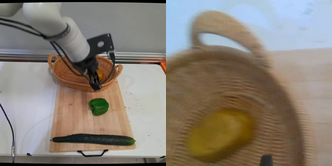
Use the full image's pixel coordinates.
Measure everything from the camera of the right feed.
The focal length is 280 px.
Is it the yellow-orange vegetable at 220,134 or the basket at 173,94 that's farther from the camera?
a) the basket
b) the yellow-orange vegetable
a) the basket
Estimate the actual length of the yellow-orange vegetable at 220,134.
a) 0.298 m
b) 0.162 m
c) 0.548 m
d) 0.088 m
d) 0.088 m
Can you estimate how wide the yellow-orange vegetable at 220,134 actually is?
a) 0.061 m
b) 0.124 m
a) 0.061 m
